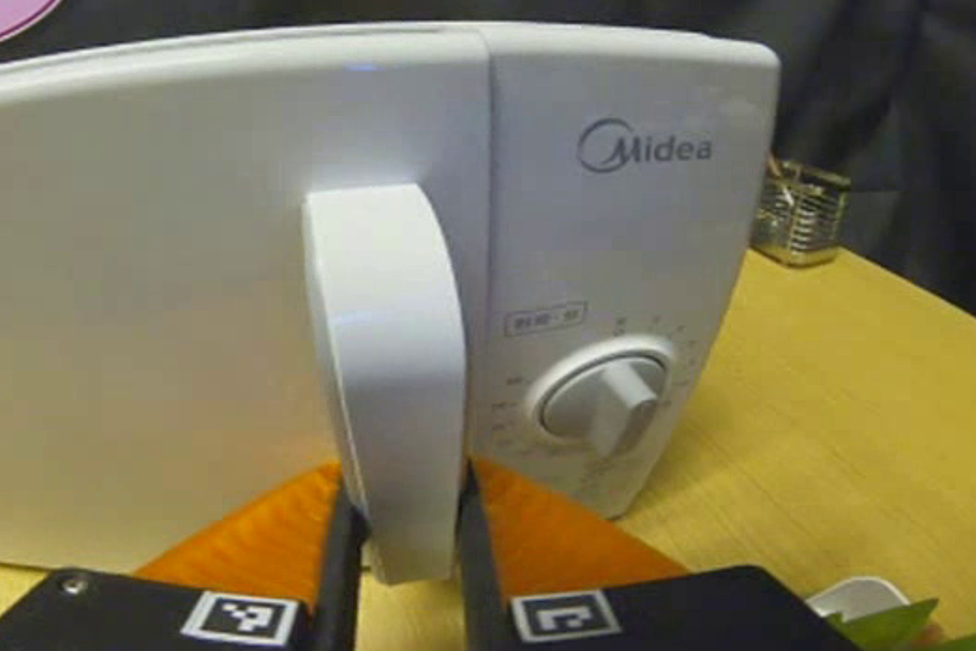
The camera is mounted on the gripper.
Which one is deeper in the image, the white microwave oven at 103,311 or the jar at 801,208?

The jar.

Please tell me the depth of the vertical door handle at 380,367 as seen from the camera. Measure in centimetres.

9 cm.

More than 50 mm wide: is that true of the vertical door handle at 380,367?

No.

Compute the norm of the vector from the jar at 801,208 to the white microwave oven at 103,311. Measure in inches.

21 in.

